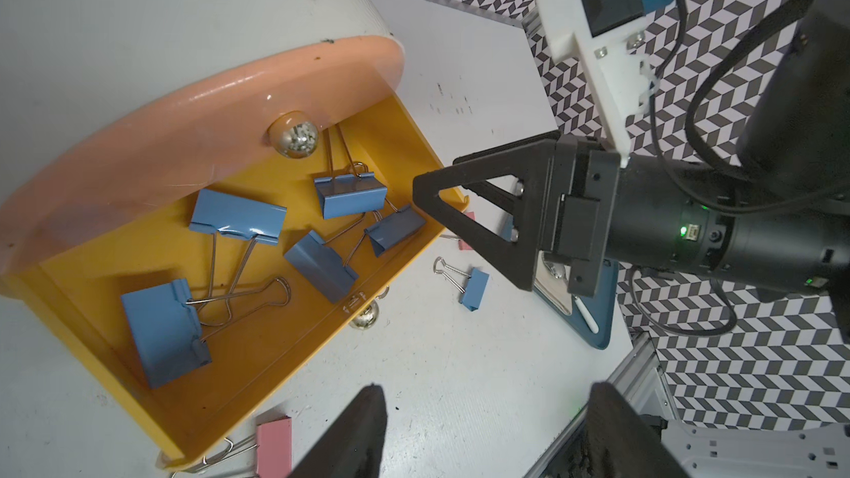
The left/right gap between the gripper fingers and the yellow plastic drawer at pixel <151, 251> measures 195 millimetres to the left.
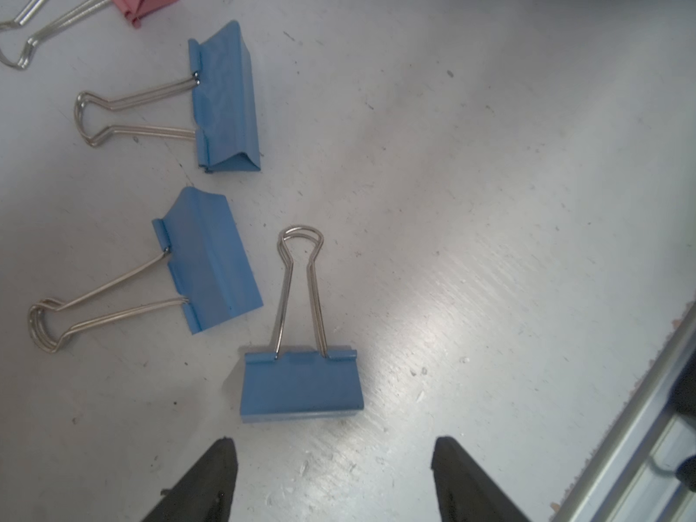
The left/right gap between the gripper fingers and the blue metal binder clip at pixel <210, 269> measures 44 millimetres to the left.
